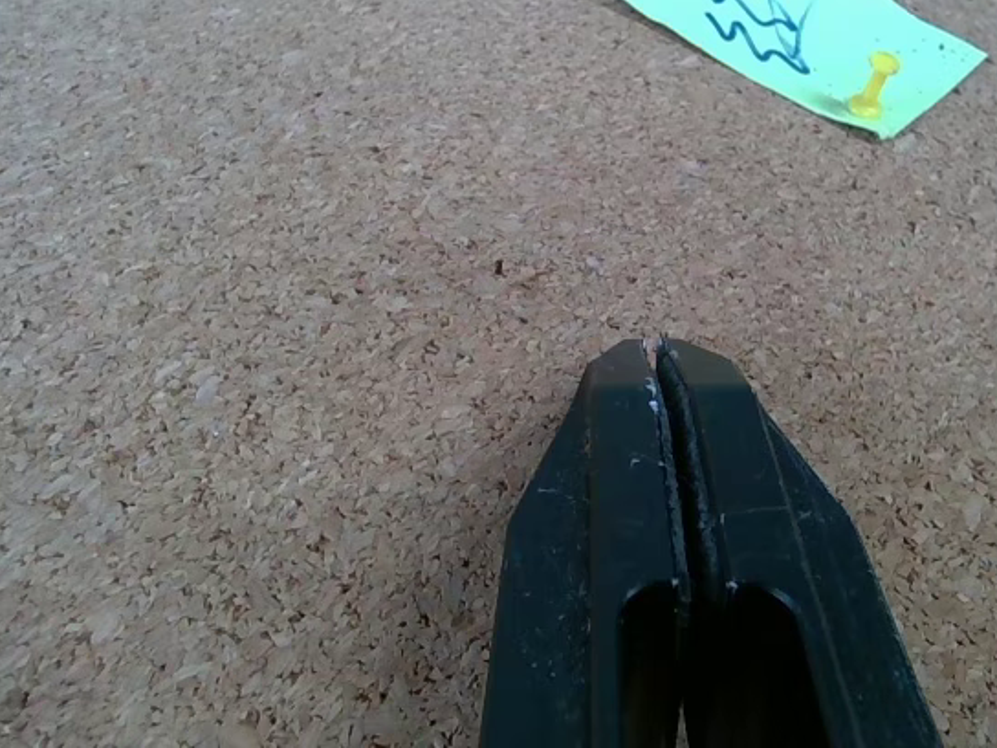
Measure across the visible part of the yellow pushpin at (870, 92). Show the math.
True size ≈ 1.4 cm
Opposite edges: (861, 116), (886, 52)
Size in the image = √((886 − 861)² + (116 − 52)²) = 69 px
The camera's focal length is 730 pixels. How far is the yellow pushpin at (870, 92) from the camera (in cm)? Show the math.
Distance from the camera = focal length × true size ÷ size in the image = 730 × 1.4 ÷ 69 = 14.8 cm
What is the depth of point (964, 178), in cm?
14.6
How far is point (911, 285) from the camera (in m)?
0.127
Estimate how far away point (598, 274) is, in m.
0.123
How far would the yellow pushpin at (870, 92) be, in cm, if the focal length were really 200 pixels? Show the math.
Distance from the camera = focal length × true size ÷ size in the image = 200 × 1.4 ÷ 69 = 4.1 cm
